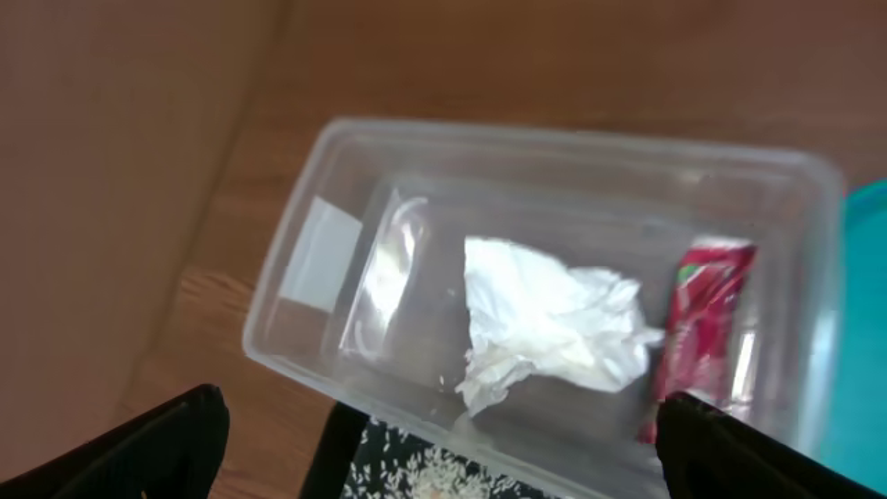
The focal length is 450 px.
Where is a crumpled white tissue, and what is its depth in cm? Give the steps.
Position in the image: (556, 326)
Endpoints: (469, 326), (663, 337)
Size in the image = √((663 - 469)² + (337 - 326)²) = 194 px
Real size ≈ 12.2 cm
Depth = focal length · real size / size in the image = 450 · 12.2 / 194 = 28.3 cm
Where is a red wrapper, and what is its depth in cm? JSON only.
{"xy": [700, 326], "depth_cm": 27.7}
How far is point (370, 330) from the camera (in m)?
0.390
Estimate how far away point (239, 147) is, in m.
0.551
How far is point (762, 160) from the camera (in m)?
0.216
